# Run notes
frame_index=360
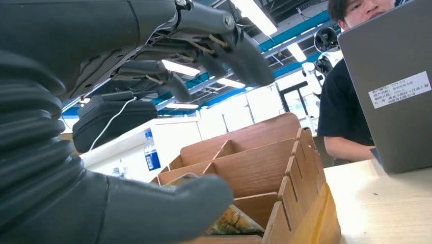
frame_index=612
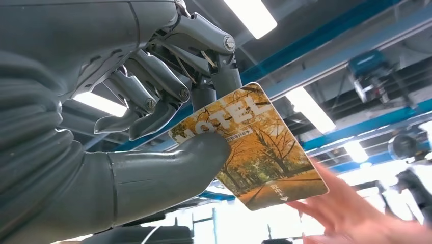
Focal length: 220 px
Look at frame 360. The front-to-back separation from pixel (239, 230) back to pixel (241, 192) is 0.102 m.
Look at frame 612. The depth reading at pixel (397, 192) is 1.377 m.
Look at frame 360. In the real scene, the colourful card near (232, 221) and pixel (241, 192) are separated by 0.104 m, point to point.
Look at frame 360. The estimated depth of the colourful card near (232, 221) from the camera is 0.135 m.
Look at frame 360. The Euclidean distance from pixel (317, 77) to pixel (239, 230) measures 1.898 m.
